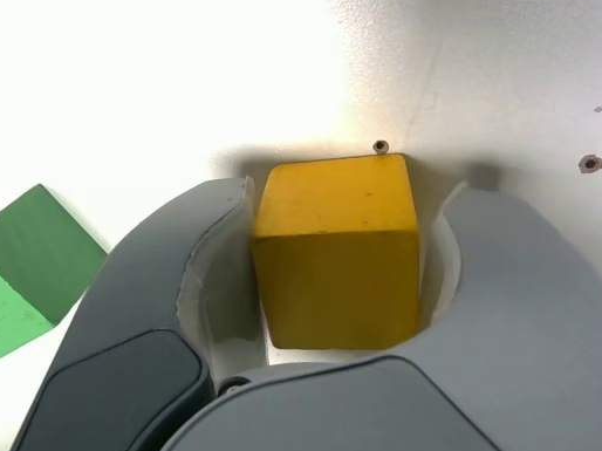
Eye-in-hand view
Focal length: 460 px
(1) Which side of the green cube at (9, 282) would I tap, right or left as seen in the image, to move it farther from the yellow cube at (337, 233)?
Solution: right
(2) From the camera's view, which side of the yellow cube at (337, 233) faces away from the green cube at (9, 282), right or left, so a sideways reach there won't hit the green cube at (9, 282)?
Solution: right
